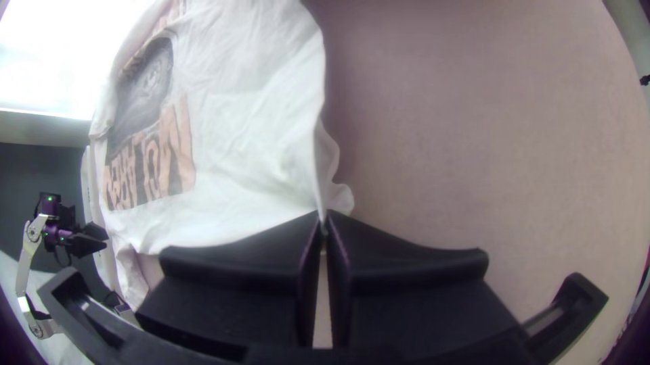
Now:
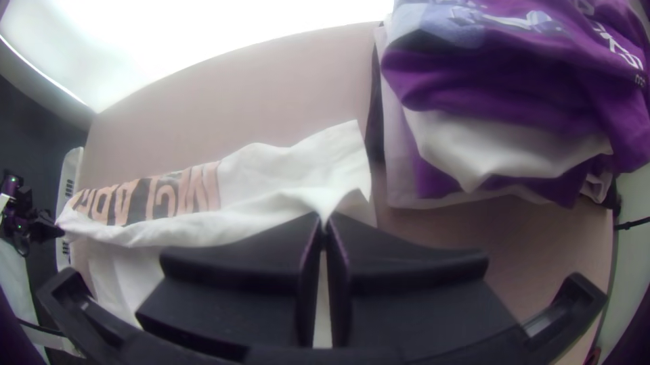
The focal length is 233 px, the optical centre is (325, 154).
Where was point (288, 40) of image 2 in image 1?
out of view
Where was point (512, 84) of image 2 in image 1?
out of view
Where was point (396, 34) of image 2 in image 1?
out of view
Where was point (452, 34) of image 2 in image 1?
out of view
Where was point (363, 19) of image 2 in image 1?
out of view
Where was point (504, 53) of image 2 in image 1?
moved
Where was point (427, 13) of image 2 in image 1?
out of view
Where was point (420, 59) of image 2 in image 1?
out of view
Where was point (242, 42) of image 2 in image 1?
out of view
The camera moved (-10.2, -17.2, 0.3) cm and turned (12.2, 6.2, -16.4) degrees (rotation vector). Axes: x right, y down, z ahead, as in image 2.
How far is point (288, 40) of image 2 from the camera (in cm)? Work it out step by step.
Match in image 1: out of view, so can't triangulate
Estimated depth ≈ 30.0 cm
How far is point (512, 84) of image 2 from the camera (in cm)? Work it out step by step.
Match in image 1: out of view, so can't triangulate
Estimated depth ≈ 8.1 cm
